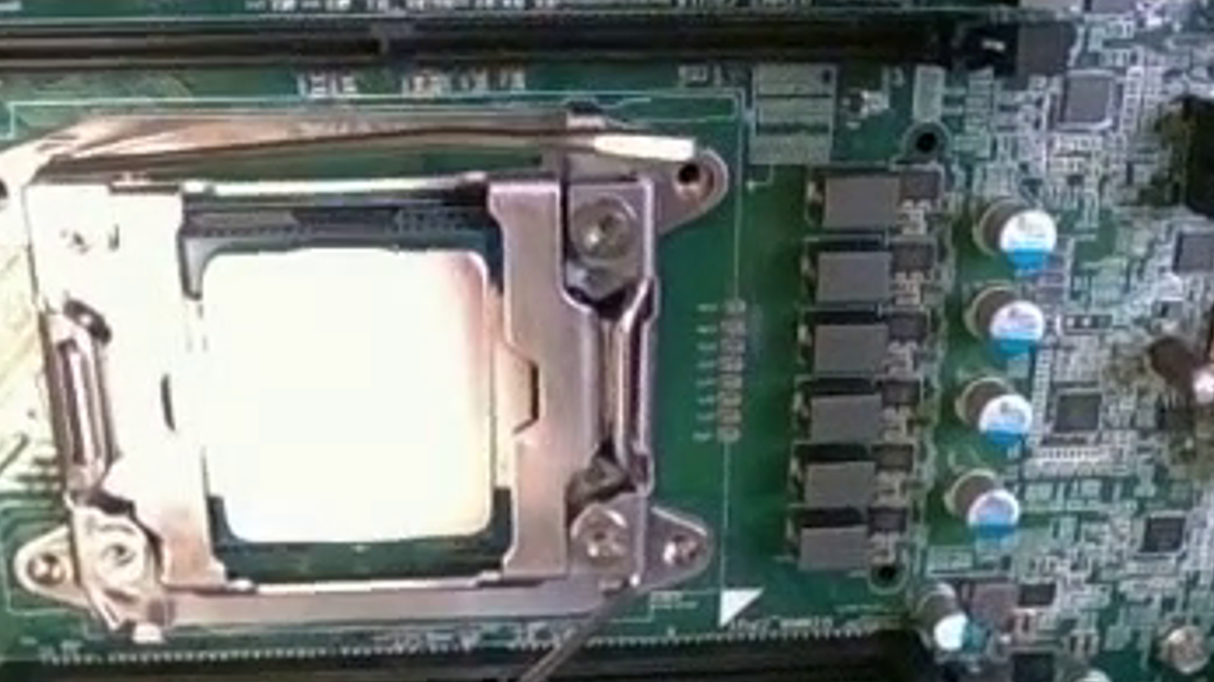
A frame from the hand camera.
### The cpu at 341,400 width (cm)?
~4.0 centimeters

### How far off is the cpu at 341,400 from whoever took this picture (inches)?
~7.5 inches

